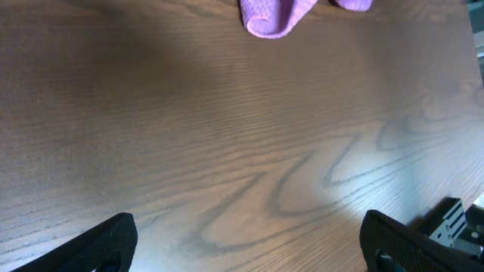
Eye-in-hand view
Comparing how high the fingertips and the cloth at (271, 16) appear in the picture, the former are lower.
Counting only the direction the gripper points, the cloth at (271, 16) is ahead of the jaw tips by 26.5 centimetres.
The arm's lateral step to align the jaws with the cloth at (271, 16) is 3.3 centimetres right.
